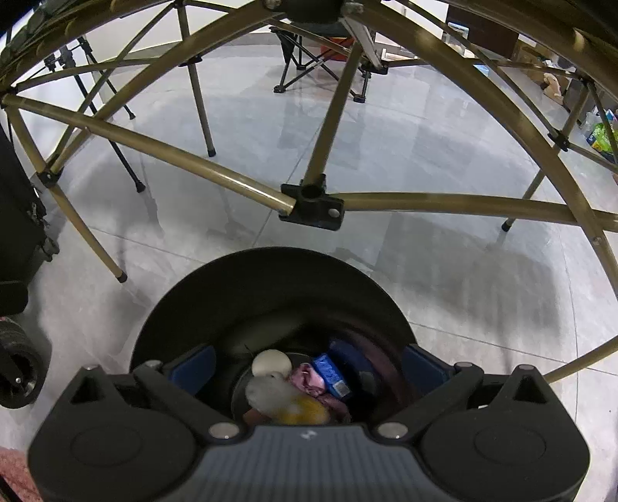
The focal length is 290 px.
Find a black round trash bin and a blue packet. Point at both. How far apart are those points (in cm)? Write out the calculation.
Black round trash bin: at (270, 301), depth ≈ 30.2 cm
Blue packet: at (328, 372), depth ≈ 39.7 cm
Offset across the image ≈ 13.0 cm
Depth offset = 39.7 - 30.2 = 9.5 cm
Distance = sqrt(offset across the image^2 + depth offset^2) = sqrt(13.0^2 + 9.5^2) = 16.1 cm
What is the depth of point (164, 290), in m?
0.517
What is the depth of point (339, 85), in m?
0.231
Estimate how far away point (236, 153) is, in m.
0.728
